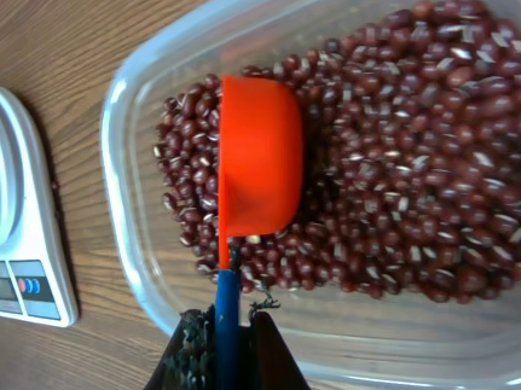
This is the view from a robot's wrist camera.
Q: I need the approach-axis distance from the fingertips to the scoop located at x=261, y=129. Report lengths in inches.
A: 2.1 inches more.
Q: How far does the hand have to reach forward to get level with the scale located at x=19, y=255? Report lengths in inches.
A: Roughly 8.5 inches.
Q: Which direction, left or right, aligns the end effector with the scale located at x=19, y=255?
A: left
Q: need to line up on the scoop located at x=261, y=129, how much each way
Report lengths in inches.
A: 0.3 inches to the right and 1.4 inches up to line up with the scoop located at x=261, y=129.
